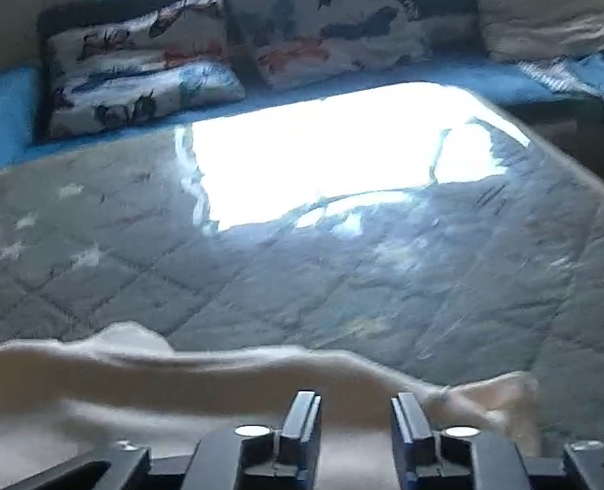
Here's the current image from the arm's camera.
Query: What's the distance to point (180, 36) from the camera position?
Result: It's roughly 5.8 feet from the lens.
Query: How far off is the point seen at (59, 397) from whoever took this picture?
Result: Around 0.7 feet.
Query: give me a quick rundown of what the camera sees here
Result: A grey surface with a diamond pattern and a shiny clear covering fills the middle of the view, with a beige cloth lying at its near edge. Behind it is a blue seat with patterned cushions. Two dark gripper fingers show at the bottom.
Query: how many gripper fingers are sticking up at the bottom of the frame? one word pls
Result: Two
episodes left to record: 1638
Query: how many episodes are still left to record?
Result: 1638 episodes
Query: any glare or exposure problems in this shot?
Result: Yes, a bright reflection is blown out to white on the shiny surface.
